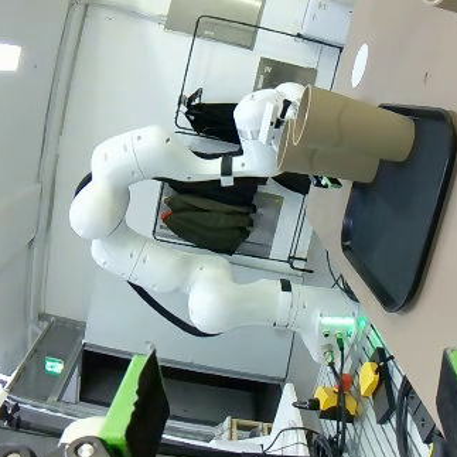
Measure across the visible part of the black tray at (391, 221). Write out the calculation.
Actual size ≈ 26.5 cm
Edges: (370, 287), (426, 107)
Apparent size = √((426 − 370)² + (287 − 107)²) = 189 px
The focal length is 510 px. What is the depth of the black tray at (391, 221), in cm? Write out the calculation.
Distance = focal length × actual size / apparent size = 510 × 26.5 / 189 = 71.5 cm
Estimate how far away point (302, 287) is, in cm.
118.2
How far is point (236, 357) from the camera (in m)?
4.701
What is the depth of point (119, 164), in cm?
103.1
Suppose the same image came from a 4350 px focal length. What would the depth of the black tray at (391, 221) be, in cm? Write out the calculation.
Distance = focal length × actual size / apparent size = 4350 × 26.5 / 189 = 609.9 cm
